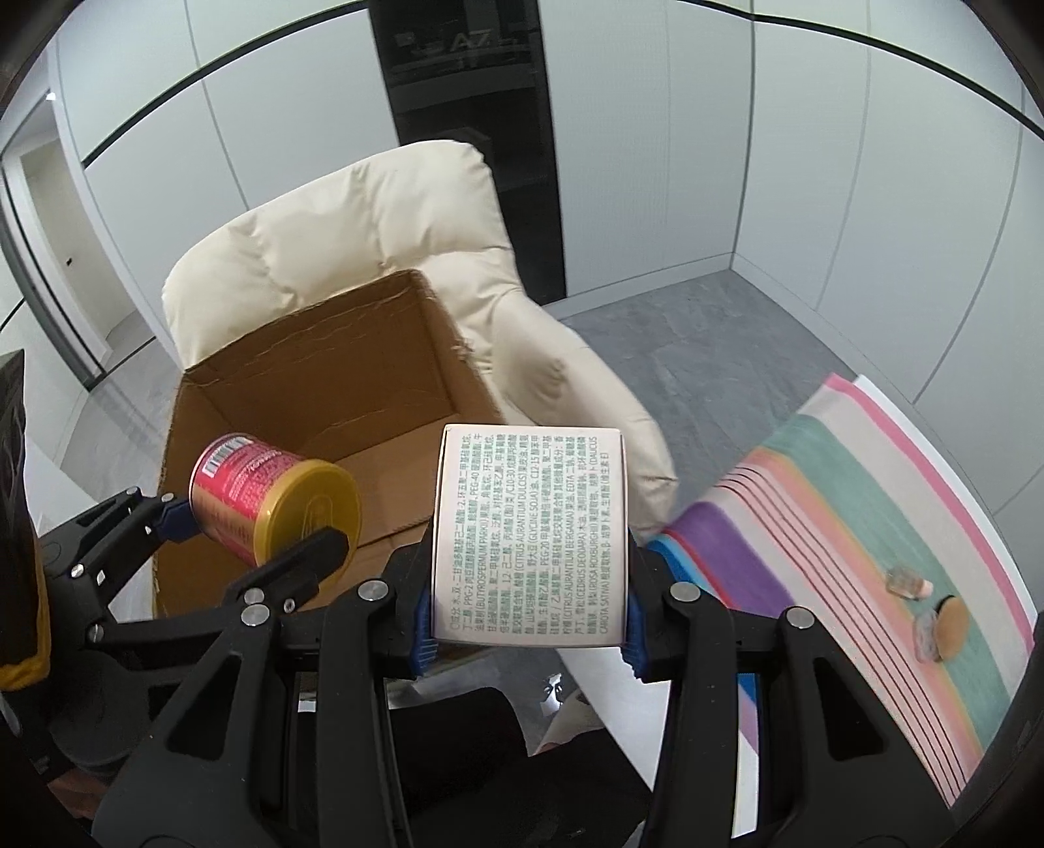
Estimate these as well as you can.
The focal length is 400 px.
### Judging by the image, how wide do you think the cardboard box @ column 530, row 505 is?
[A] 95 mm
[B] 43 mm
B

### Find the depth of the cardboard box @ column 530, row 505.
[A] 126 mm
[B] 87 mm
B

